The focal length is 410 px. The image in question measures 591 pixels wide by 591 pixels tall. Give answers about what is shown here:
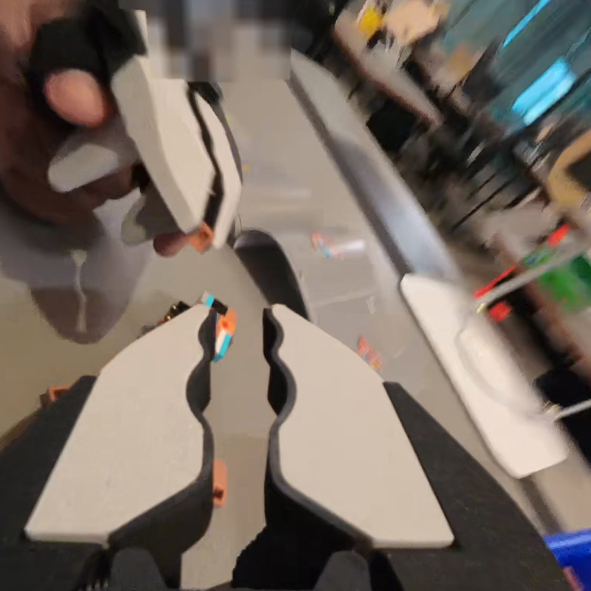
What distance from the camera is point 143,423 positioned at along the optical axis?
0.253 feet

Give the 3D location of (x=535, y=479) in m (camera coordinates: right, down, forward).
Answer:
(0.223, 0.177, 0.413)

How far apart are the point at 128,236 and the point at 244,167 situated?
0.23 meters

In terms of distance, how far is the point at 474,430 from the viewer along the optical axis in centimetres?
39.2

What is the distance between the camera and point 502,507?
7.1cm

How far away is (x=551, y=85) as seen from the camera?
5571 millimetres

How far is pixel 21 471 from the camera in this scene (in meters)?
0.06

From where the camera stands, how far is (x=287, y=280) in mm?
344

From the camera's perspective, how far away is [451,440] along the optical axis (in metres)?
0.08

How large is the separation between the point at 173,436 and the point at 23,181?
0.18 m

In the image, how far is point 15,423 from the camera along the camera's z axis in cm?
15.1

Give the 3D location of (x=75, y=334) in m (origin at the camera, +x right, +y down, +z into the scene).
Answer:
(-0.111, 0.020, 0.193)

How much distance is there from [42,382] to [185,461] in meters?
0.13

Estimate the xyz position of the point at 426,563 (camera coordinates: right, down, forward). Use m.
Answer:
(0.019, 0.040, 0.060)

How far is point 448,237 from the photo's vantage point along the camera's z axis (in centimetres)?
405.1

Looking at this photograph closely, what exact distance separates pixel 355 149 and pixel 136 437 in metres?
0.68
